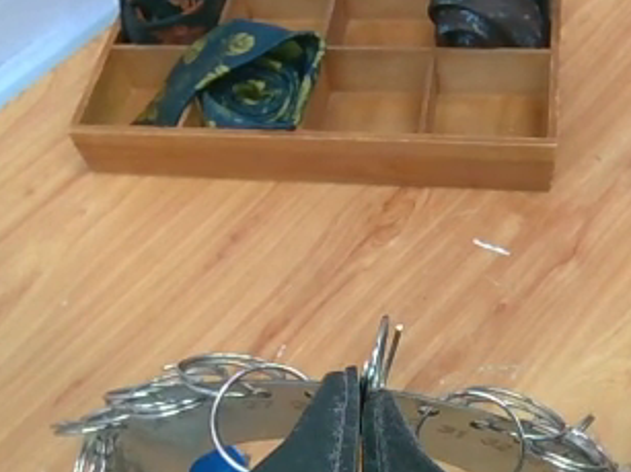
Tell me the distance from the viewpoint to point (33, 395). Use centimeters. The camera is 53.1 centimeters from point (33, 395).
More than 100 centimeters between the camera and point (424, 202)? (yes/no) No.
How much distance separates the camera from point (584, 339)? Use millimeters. Maybe 487 millimeters.
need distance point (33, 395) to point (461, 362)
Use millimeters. I get 279 millimeters.
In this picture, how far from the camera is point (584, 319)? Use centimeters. Point (584, 319) sits about 49.6 centimeters away.
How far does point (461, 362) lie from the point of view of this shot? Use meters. Looks like 0.493 meters.
